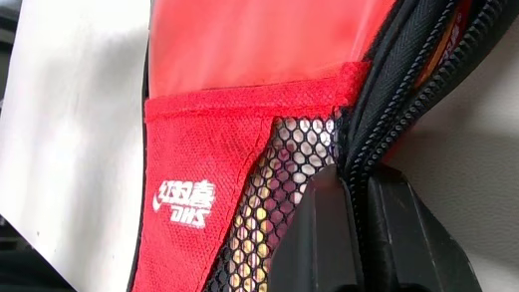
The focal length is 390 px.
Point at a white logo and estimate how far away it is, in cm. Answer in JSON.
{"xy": [191, 200], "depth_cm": 12.7}
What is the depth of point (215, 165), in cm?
12.1
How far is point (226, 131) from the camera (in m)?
0.123
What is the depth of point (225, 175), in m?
0.117
